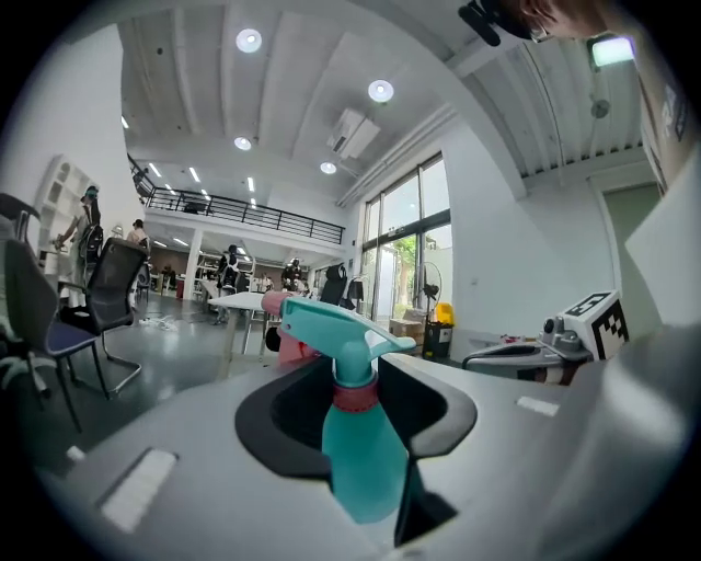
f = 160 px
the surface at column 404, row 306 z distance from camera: 4.10 meters
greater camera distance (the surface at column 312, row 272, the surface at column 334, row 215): the surface at column 312, row 272
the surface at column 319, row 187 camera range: 6.10 meters
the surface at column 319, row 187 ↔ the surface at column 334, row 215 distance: 1.28 meters
